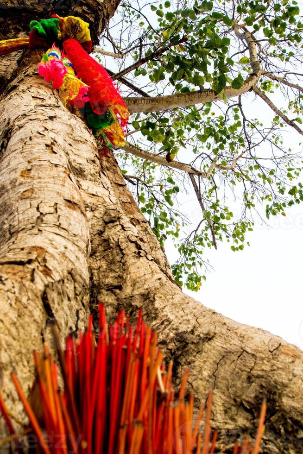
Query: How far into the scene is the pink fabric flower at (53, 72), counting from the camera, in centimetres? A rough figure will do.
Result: 240
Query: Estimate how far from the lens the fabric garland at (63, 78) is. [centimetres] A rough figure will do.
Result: 240
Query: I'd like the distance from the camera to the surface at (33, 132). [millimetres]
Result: 1983
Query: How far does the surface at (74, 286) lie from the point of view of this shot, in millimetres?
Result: 1522
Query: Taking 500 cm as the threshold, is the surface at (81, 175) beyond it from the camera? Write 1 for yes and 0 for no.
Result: 0
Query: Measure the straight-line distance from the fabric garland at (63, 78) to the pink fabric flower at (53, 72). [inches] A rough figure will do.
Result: 2
